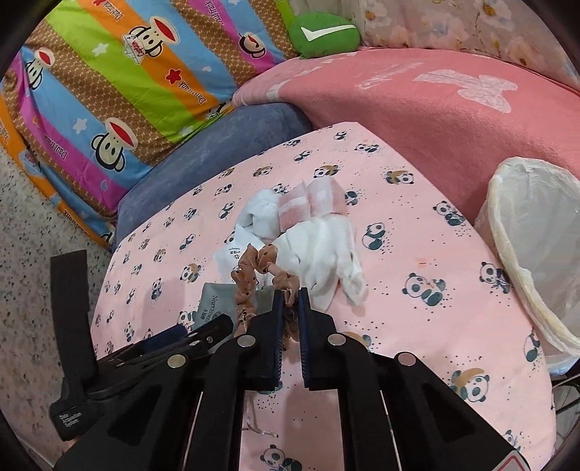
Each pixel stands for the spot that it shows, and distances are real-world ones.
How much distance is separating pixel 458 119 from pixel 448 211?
19.8 centimetres

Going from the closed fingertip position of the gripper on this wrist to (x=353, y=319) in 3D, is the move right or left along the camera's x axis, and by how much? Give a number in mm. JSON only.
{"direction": "right", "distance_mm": 48}

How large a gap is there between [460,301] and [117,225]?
2.812 feet

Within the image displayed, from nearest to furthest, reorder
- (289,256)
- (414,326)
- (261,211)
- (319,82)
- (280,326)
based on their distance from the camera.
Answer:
(280,326)
(414,326)
(289,256)
(261,211)
(319,82)

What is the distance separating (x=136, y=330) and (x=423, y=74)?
721 mm

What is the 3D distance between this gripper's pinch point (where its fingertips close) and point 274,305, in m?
0.032

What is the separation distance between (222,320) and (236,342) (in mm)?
101

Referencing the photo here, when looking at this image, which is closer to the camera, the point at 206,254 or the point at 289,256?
the point at 289,256

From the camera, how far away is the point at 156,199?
52.5 cm

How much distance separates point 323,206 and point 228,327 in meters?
0.134

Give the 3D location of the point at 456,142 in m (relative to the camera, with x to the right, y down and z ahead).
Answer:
(0.270, -0.166, 0.266)

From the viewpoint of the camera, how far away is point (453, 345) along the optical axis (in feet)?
0.387

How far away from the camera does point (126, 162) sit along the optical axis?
2.185 feet

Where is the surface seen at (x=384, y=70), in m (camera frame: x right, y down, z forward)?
(0.231, -0.433, 0.400)

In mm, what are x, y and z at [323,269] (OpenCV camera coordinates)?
(25, 20, 175)

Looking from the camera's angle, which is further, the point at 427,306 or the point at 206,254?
the point at 206,254

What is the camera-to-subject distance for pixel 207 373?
61 millimetres

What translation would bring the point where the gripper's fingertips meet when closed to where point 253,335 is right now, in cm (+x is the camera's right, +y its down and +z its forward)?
(-1.6, 0.0, -4.5)

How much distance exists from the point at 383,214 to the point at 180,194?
1.691 ft

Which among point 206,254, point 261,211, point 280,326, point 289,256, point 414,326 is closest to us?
point 280,326

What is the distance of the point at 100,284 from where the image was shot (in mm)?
589

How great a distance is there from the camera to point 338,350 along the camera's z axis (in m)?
0.073

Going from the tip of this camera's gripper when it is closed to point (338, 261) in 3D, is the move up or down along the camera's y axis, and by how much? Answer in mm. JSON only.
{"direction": "up", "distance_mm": 23}

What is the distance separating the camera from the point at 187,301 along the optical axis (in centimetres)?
24.4

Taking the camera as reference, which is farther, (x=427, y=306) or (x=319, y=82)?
(x=319, y=82)

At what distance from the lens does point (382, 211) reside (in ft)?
0.705

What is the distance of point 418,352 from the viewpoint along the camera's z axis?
12.8 centimetres
